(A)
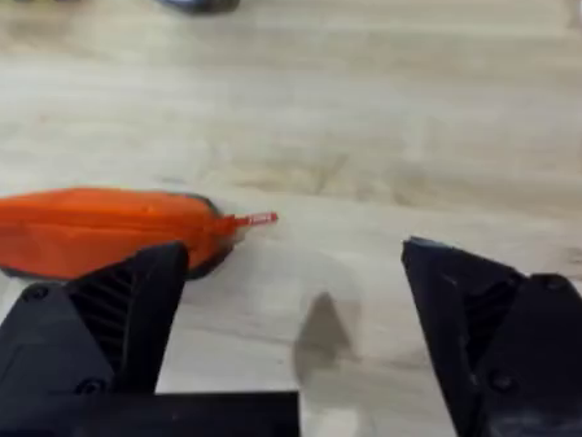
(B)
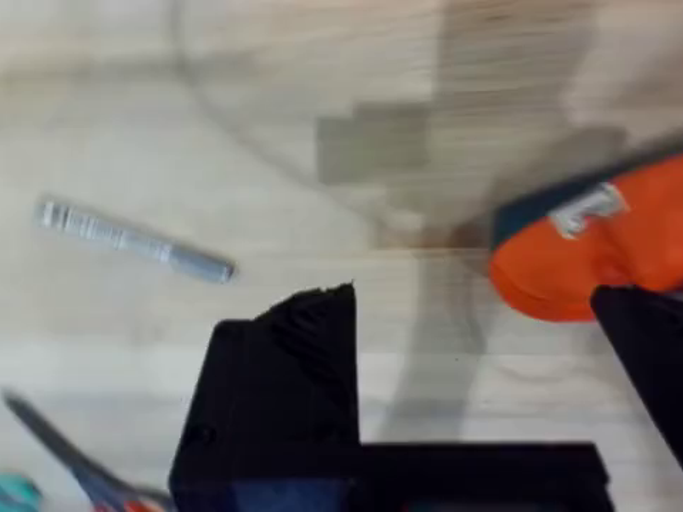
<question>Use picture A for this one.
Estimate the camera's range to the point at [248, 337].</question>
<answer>406 mm.</answer>
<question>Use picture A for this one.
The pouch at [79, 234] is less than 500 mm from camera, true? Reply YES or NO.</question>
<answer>YES.</answer>
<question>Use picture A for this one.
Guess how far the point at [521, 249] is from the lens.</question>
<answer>385 mm.</answer>
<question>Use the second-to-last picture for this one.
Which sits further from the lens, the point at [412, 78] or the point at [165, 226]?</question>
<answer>The point at [412, 78].</answer>
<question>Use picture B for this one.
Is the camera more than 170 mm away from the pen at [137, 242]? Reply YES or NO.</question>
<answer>YES.</answer>
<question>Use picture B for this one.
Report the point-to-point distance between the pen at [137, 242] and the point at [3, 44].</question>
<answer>146 mm.</answer>
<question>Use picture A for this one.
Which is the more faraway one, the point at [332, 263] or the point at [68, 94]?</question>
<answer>The point at [68, 94].</answer>
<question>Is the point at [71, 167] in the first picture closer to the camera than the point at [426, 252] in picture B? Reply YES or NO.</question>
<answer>NO.</answer>
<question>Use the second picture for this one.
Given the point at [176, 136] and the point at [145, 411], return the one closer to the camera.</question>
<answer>The point at [176, 136].</answer>
